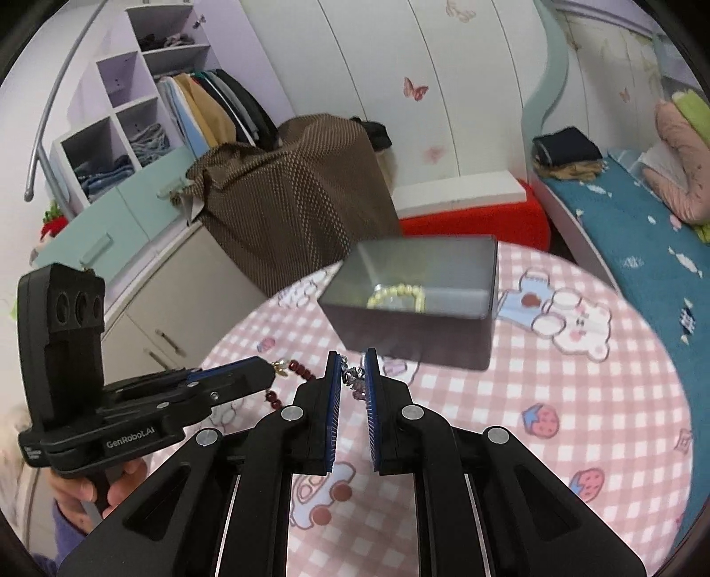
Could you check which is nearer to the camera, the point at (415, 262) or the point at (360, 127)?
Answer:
the point at (415, 262)
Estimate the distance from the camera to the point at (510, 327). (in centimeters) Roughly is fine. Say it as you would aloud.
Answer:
twenty-two centimetres
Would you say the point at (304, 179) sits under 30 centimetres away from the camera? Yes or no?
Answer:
no
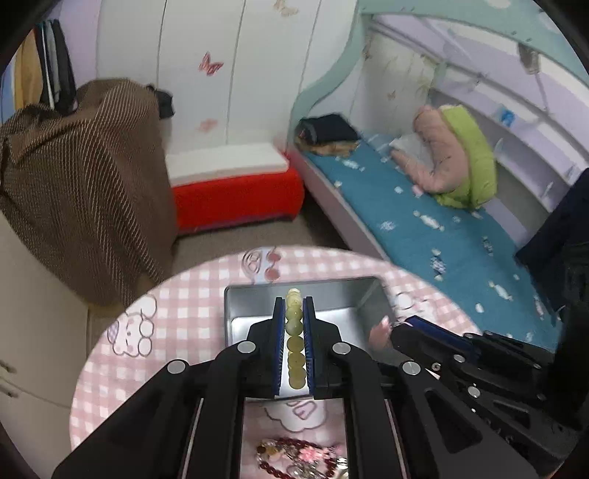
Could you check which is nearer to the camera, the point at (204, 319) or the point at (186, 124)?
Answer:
the point at (204, 319)
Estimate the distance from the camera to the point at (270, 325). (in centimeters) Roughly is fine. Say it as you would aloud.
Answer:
ten centimetres
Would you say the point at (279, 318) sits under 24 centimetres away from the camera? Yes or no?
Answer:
yes
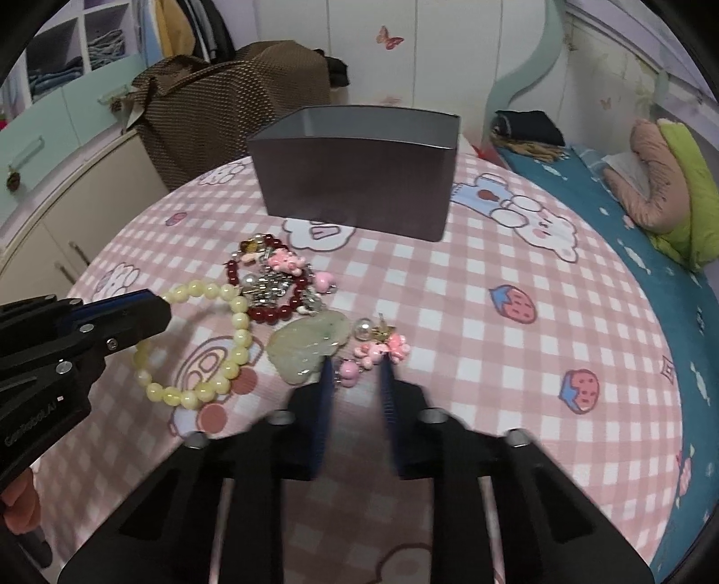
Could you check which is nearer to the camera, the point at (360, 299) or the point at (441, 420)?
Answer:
the point at (441, 420)
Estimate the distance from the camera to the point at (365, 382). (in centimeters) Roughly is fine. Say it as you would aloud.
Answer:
thirteen centimetres
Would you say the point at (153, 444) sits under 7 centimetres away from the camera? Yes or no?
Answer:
no
